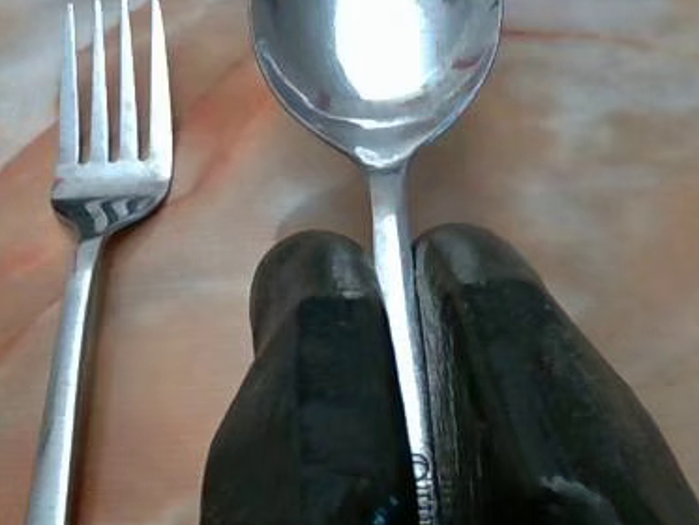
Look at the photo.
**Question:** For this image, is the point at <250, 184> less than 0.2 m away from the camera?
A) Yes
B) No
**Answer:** A) Yes

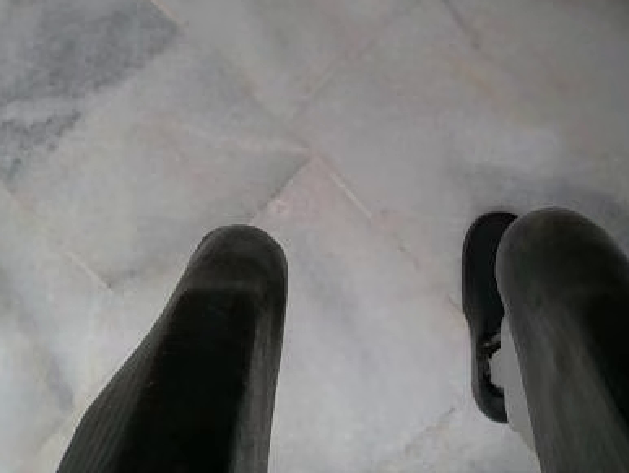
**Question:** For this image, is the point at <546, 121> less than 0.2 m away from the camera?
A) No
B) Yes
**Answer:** A) No

